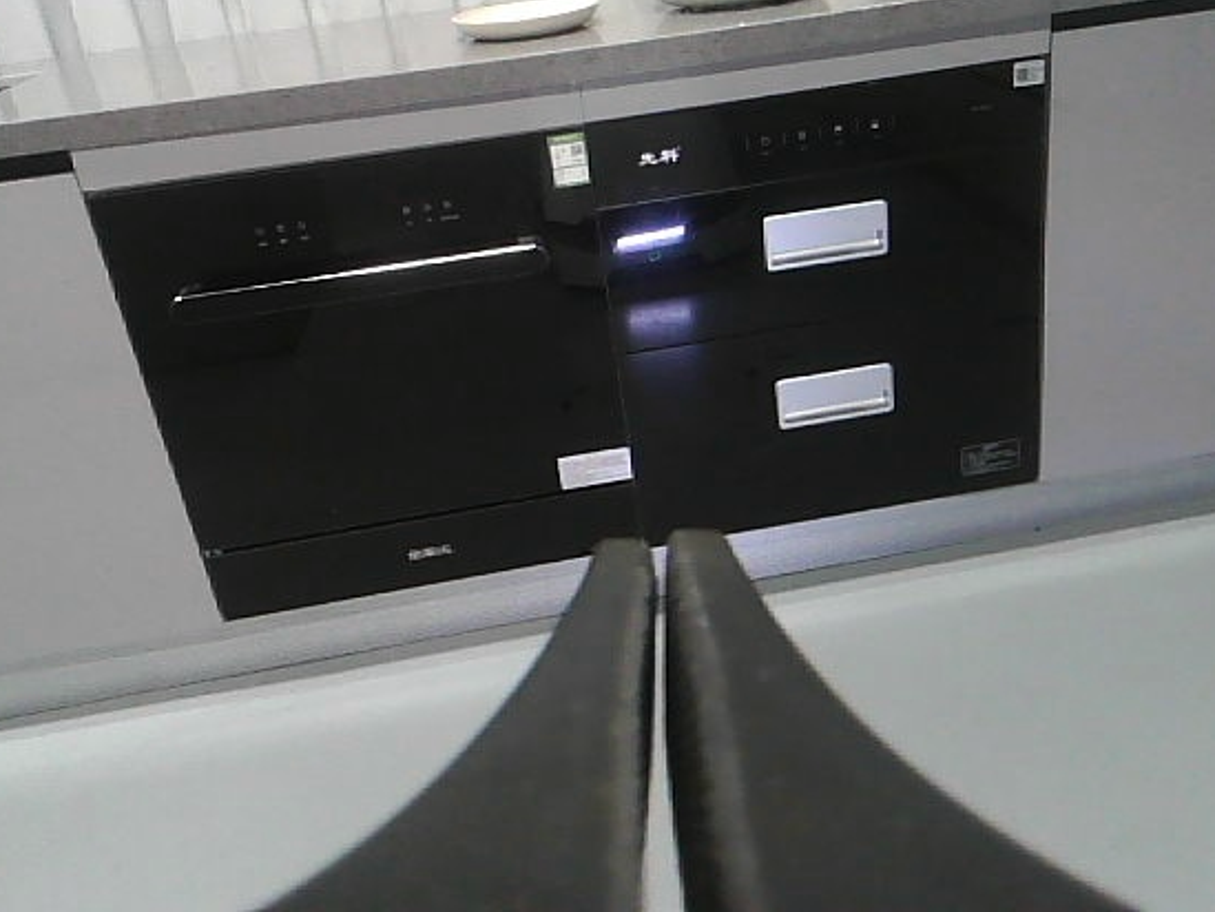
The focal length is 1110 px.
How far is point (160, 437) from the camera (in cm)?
140.6
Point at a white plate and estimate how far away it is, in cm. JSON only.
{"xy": [538, 16], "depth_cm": 138.0}
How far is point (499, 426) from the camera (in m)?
1.47
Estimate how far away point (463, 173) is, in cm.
133.5
